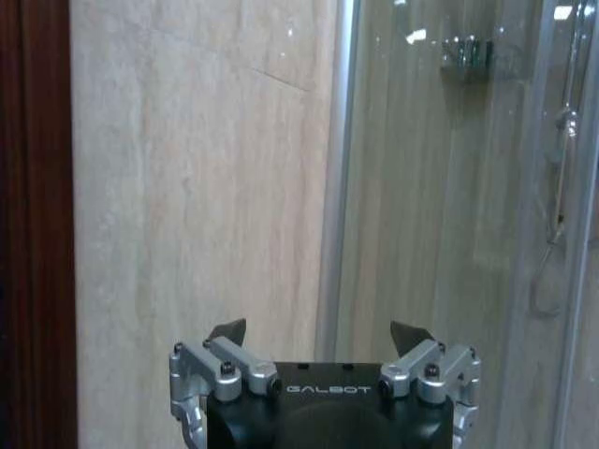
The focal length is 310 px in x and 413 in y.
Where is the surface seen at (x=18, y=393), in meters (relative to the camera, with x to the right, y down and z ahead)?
(-0.335, 0.145, 0.355)

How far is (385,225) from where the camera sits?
2.204ft

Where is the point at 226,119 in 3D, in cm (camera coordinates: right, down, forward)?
(-13.4, -13.9, 51.7)

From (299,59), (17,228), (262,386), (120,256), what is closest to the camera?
(262,386)

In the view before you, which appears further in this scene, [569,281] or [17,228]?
[569,281]

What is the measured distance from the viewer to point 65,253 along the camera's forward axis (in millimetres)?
360

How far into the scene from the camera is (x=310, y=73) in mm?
649

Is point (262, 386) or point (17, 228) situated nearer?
point (262, 386)

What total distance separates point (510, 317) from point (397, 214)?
247 millimetres

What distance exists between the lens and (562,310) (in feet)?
1.568

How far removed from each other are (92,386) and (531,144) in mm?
712

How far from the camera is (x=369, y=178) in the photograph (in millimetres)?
698

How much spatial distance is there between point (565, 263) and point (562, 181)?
0.096 meters

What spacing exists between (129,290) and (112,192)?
0.108 meters

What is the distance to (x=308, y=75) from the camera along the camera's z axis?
645 millimetres

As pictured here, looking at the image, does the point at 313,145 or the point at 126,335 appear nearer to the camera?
the point at 126,335

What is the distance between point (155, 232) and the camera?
1.491 ft

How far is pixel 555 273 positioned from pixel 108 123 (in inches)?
26.65

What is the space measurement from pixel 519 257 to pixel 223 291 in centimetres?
50.5

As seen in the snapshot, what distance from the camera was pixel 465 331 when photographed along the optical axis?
554 millimetres

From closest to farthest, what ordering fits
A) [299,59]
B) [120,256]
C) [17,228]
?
1. [17,228]
2. [120,256]
3. [299,59]

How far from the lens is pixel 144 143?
1.410 ft

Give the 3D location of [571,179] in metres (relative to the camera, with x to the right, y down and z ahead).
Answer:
(0.402, -0.055, 0.457)
